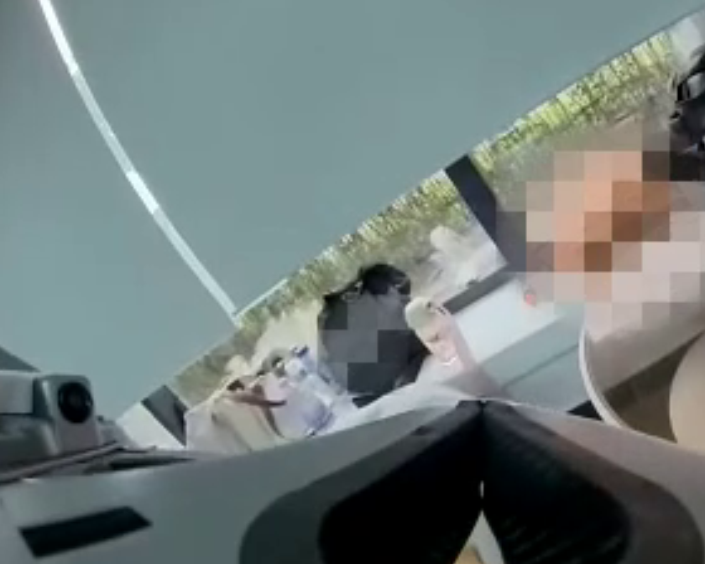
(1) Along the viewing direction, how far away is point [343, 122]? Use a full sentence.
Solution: From the viewpoint of this photo, point [343, 122] is 92.1 centimeters away.
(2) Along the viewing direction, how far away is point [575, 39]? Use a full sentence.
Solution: From the viewpoint of this photo, point [575, 39] is 65.9 centimeters away.
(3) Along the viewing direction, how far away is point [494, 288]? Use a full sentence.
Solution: From the viewpoint of this photo, point [494, 288] is 108.4 centimeters away.
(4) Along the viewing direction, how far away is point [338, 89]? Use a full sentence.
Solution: From the viewpoint of this photo, point [338, 89] is 88.9 centimeters away.
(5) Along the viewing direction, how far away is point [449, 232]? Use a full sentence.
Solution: From the viewpoint of this photo, point [449, 232] is 140.7 centimeters away.
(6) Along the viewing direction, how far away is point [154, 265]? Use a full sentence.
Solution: From the viewpoint of this photo, point [154, 265] is 131.1 centimeters away.
